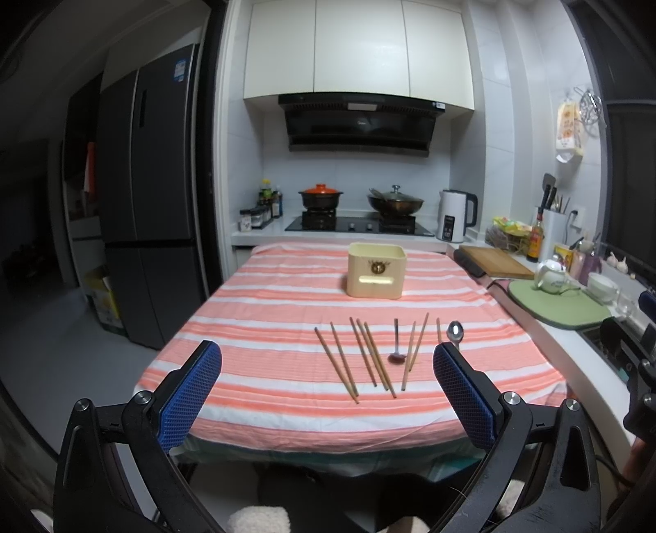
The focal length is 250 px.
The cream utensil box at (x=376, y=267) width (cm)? 15.9 centimeters
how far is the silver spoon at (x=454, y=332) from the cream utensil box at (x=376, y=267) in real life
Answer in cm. 27.2 centimeters
